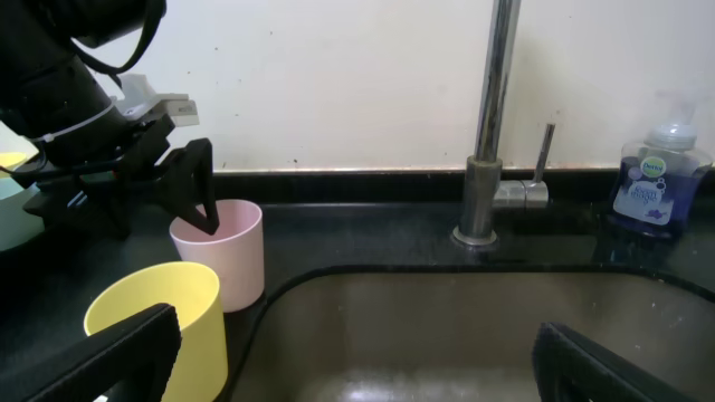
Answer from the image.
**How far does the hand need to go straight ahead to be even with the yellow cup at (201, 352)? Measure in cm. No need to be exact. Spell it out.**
Eight centimetres.

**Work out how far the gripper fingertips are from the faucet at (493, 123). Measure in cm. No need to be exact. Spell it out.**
Thirty-four centimetres.

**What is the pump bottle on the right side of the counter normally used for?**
Dispensing hand soap

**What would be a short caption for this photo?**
Robot arm and colorful cups beside a sink

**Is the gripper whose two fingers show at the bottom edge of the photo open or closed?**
Open

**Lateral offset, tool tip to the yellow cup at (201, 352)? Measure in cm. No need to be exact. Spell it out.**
Left ten centimetres.

